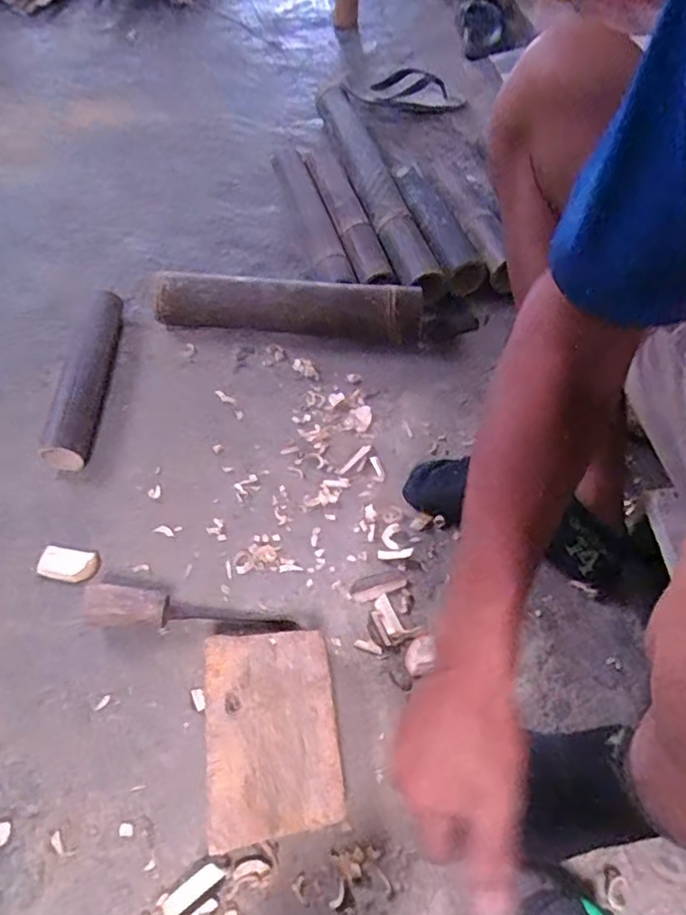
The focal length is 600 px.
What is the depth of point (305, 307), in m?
0.824
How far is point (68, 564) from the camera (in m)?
0.654
